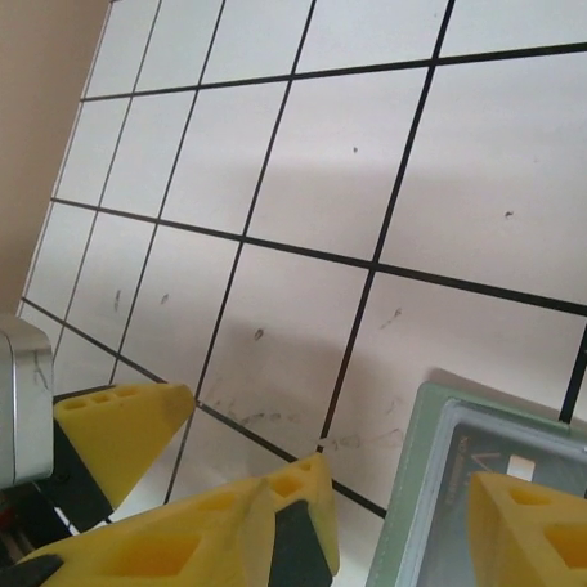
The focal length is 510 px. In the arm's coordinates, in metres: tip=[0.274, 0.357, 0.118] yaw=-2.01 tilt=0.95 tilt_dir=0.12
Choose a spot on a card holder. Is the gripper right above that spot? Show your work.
Card holder: pixel (531, 452)
Spot straight below the gripper: (550, 482)
Error right in the image: about -0.006 m
Error up in the image: about 0.010 m
Image right, in the arm's axes = (cos(yaw), sin(yaw)) = (cos(-2.01), sin(-2.01)) = (-0.425, -0.905)
Image up, in the arm's axes = (-sin(yaw), cos(yaw)) = (0.905, -0.425)
Move = error right * image right + error up * image up = -0.006 * (-0.425, -0.905) + 0.010 * (0.905, -0.425) = (0.012, 0.001) m
Target = tip + move = (0.274, 0.357) + (0.012, 0.001) = (0.286, 0.358) m
Distance to move = sqrt(0.012^2 + 0.001^2) = 0.012 m
Lined up (within 0.02 m)? 0.012 < 0.02, so yes
